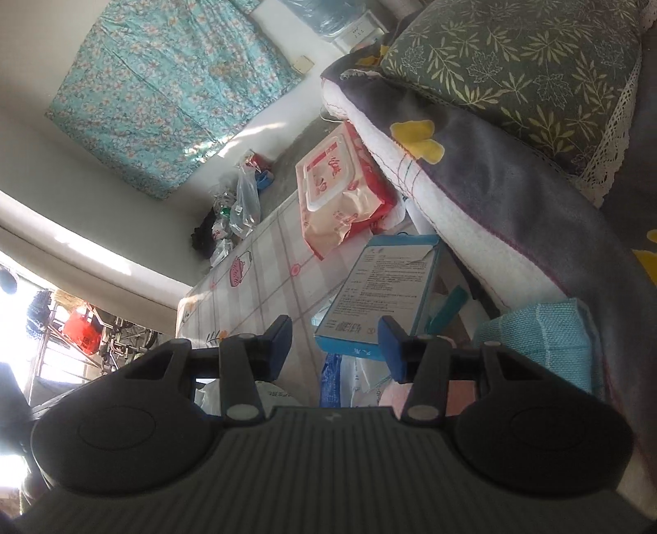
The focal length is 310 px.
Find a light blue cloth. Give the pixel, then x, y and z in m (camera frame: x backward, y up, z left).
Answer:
[542, 333], at (-0.133, -0.044, -0.112)

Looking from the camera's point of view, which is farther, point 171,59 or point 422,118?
point 171,59

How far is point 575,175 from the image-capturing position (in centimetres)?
18.1

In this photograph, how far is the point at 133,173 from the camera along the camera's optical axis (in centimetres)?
162.8

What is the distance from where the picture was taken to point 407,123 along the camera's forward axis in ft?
0.89

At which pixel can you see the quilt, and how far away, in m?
(472,193), 0.206 m

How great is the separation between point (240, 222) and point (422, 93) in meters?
1.51

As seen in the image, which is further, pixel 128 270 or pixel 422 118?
pixel 128 270

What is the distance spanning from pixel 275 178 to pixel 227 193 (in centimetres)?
34.9

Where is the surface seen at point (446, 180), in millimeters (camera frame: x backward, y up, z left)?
(-227, 55, -88)

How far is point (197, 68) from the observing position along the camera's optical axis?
1.33m

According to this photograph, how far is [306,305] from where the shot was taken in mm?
417

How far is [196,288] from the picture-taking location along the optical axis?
732 millimetres

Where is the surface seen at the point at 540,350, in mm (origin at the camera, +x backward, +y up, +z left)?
(-132, -54, -112)

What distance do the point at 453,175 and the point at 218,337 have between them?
516mm

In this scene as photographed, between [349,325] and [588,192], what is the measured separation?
0.21 meters

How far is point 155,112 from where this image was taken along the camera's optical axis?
1.43m

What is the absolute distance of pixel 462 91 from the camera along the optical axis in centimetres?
23.8

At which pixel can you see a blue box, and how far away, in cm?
[386, 288], 23.3 cm

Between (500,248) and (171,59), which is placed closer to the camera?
(500,248)
